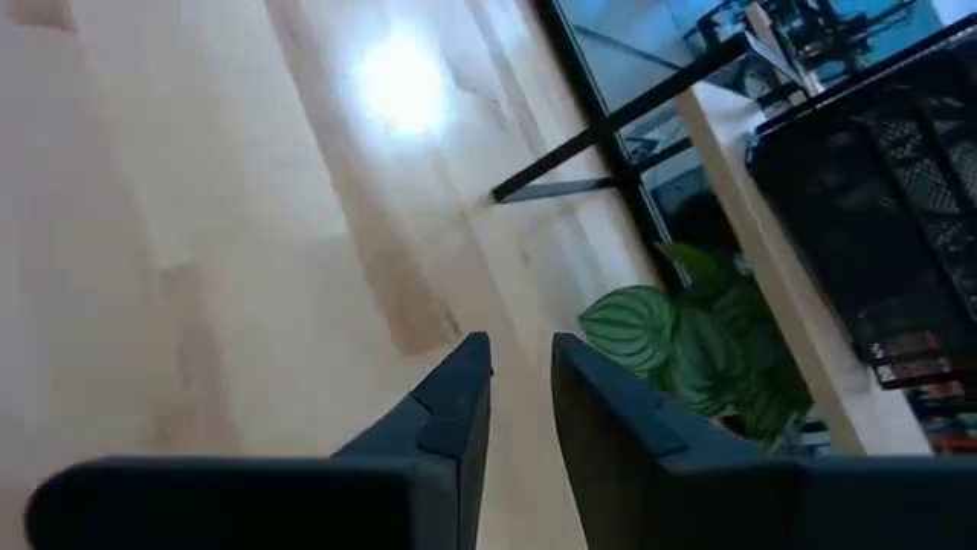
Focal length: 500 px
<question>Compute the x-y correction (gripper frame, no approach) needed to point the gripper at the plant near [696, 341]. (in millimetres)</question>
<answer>Move 122 mm to the right and 94 mm down.</answer>
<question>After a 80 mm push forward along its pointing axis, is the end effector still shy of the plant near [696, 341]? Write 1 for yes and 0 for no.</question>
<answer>1</answer>
